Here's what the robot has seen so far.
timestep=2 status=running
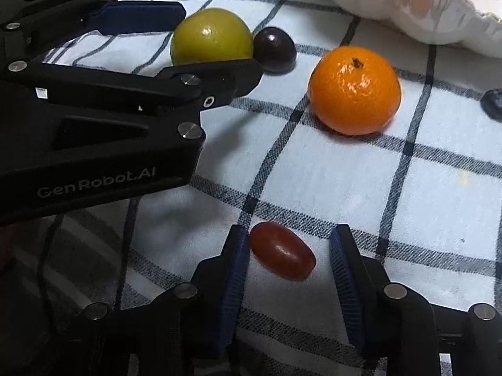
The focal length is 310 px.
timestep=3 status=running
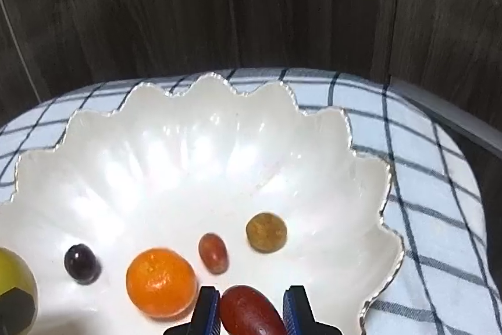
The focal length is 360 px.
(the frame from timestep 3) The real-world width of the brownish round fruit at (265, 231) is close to 3 cm.
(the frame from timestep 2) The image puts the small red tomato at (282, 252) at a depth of 12 cm.
